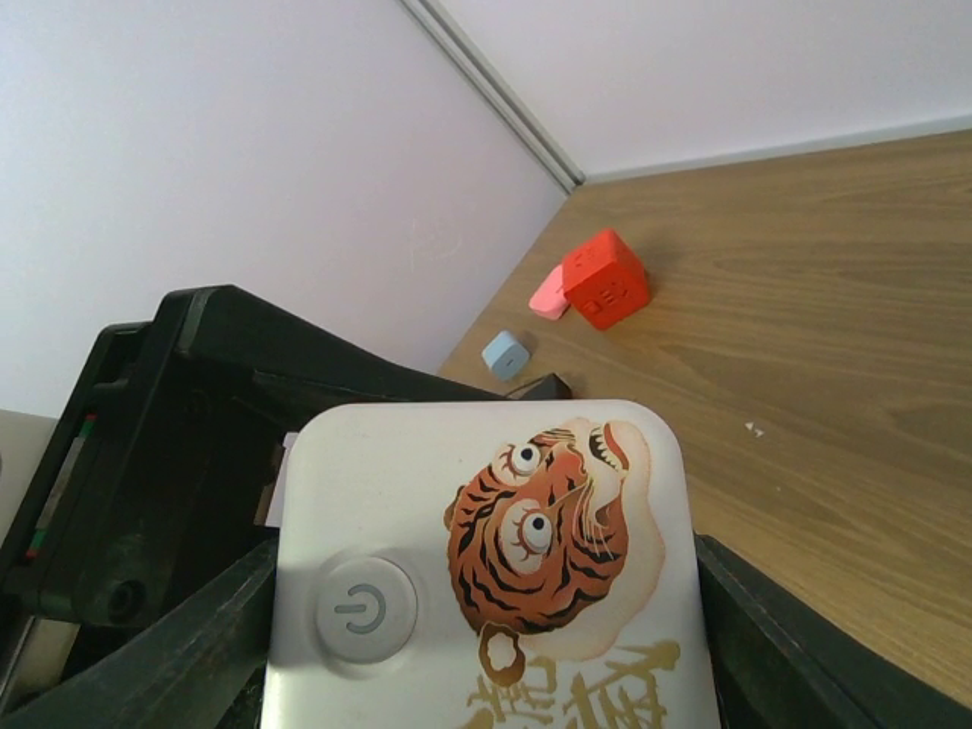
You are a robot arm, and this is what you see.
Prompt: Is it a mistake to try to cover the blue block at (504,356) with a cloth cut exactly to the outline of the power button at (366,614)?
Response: yes

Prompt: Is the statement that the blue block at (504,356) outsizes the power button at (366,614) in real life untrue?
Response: no

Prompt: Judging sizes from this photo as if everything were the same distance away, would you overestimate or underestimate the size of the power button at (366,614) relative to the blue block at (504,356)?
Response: overestimate

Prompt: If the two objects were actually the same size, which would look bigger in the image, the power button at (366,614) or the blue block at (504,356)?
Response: the power button

